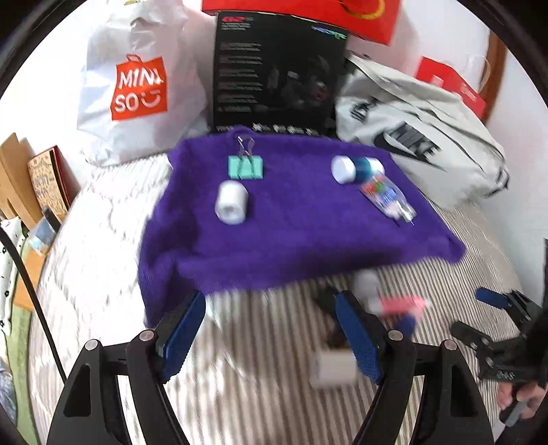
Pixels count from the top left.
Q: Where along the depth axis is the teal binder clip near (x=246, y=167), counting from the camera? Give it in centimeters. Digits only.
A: 25.5
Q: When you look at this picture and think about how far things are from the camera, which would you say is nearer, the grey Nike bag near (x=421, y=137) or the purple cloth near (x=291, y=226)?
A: purple cloth
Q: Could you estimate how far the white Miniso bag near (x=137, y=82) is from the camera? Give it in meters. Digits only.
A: 0.168
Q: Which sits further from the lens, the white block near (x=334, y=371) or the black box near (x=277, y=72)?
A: black box
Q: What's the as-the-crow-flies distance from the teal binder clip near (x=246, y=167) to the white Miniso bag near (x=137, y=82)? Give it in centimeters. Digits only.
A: 19.2
